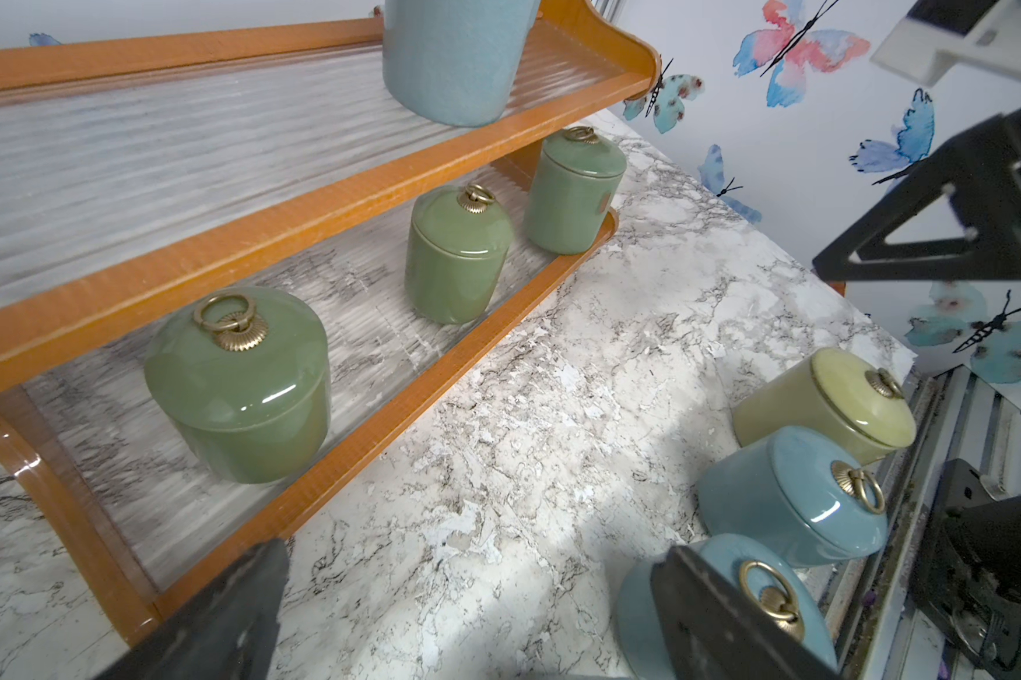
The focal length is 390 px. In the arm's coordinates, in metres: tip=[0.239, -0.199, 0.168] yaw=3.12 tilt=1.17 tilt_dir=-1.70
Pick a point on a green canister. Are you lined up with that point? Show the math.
Green canister: at (237, 358)
Going straight down, the gripper lands at: (399, 626)
Error right in the image ~ -0.088 m
Error up in the image ~ 0.078 m
Image right, in the arm's axes = (cos(yaw), sin(yaw)) = (cos(3.12), sin(3.12)) = (-1.000, 0.022)
Image up, in the arm's axes = (-sin(yaw), cos(yaw)) = (-0.022, -1.000)
Move = error right * image right + error up * image up = -0.088 * (-1.000, 0.022) + 0.078 * (-0.022, -1.000) = (0.086, -0.080) m
Goal = tip + move = (0.239, -0.199) + (0.086, -0.080) = (0.325, -0.279) m
Distance to move = sqrt(0.086**2 + (-0.080)**2) = 0.117 m
Lined up (within 0.02 m)? 0.117 >= 0.02, so no
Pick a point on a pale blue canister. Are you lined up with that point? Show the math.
Pale blue canister: at (739, 557)
Going straight down, the gripper lands at: (399, 626)
Error right in the image ~ 0.157 m
Error up in the image ~ 0.022 m
Image right, in the arm's axes = (cos(yaw), sin(yaw)) = (cos(3.12), sin(3.12)) = (-1.000, 0.022)
Image up, in the arm's axes = (-sin(yaw), cos(yaw)) = (-0.022, -1.000)
Move = error right * image right + error up * image up = 0.157 * (-1.000, 0.022) + 0.022 * (-0.022, -1.000) = (-0.157, -0.019) m
Goal = tip + move = (0.239, -0.199) + (-0.157, -0.019) = (0.082, -0.218) m
Distance to move = sqrt((-0.157)**2 + (-0.019)**2) = 0.158 m
Lined up (within 0.02 m)? 0.158 >= 0.02, so no
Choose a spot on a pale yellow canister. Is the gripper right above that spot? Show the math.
Pale yellow canister: at (840, 397)
Going straight down, the gripper lands at: (399, 626)
Error right in the image ~ 0.290 m
Error up in the image ~ 0.124 m
Image right, in the arm's axes = (cos(yaw), sin(yaw)) = (cos(3.12), sin(3.12)) = (-1.000, 0.022)
Image up, in the arm's axes = (-sin(yaw), cos(yaw)) = (-0.022, -1.000)
Move = error right * image right + error up * image up = 0.290 * (-1.000, 0.022) + 0.124 * (-0.022, -1.000) = (-0.293, -0.118) m
Goal = tip + move = (0.239, -0.199) + (-0.293, -0.118) = (-0.054, -0.317) m
Distance to move = sqrt((-0.293)**2 + (-0.118)**2) = 0.316 m
Lined up (within 0.02 m)? 0.316 >= 0.02, so no
